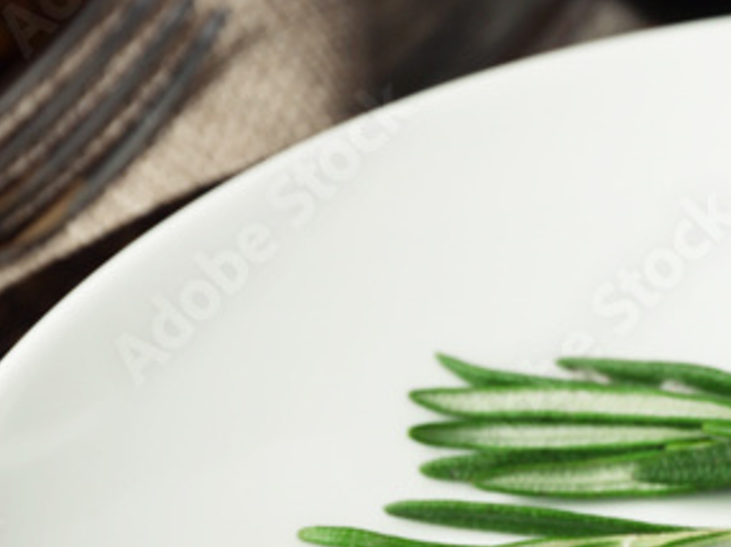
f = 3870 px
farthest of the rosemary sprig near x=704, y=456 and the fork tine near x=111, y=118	The fork tine
